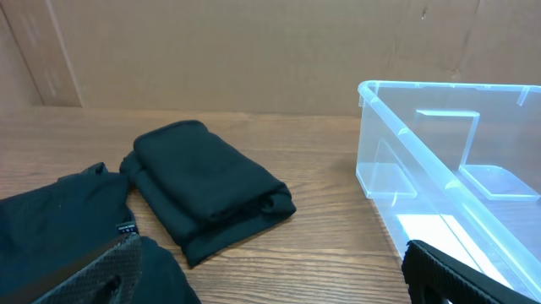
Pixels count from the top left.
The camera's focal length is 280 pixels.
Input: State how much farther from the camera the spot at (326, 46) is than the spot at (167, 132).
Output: 0.135 m
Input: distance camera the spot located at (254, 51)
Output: 0.554 m
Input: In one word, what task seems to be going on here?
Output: Folding
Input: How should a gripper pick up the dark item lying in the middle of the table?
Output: Pinch a raised fold of the fabric and lift it gently.
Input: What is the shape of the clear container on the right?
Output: Rectangular, open-topped box
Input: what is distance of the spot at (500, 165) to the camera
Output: 0.430 m
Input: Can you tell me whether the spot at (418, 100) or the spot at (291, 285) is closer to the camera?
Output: the spot at (291, 285)
